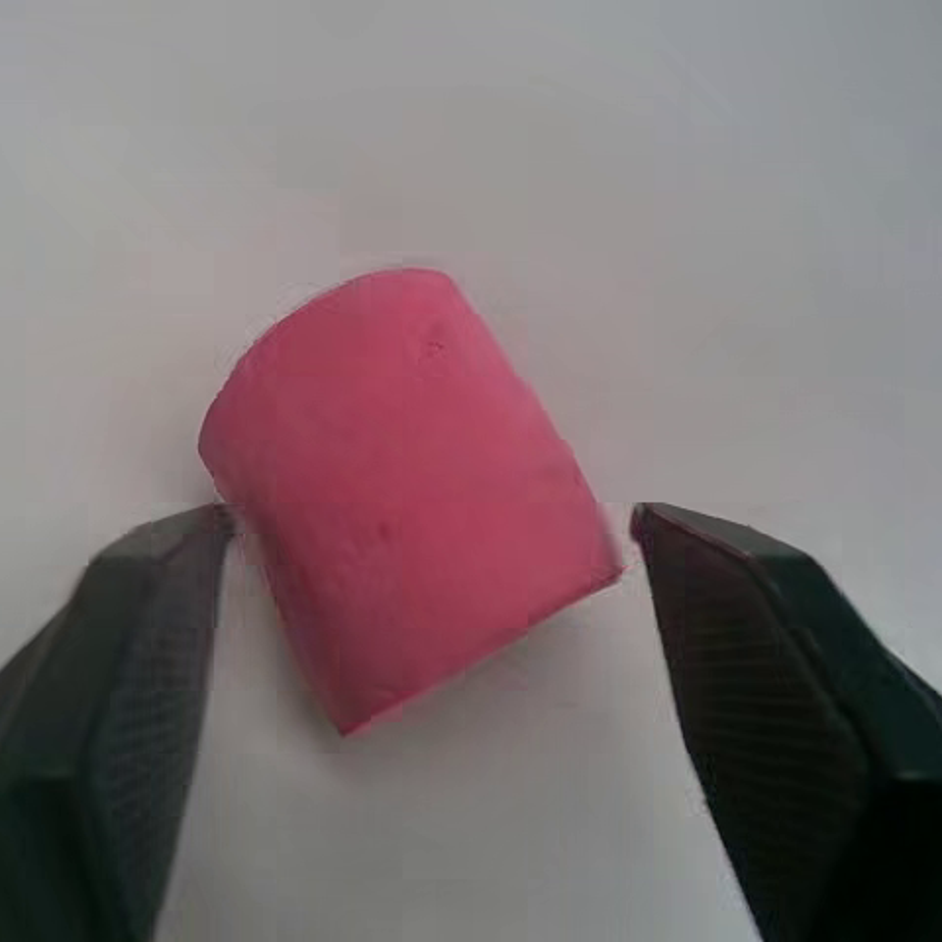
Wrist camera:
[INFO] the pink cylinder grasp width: 4 centimeters.
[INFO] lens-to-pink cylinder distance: 9 centimeters.
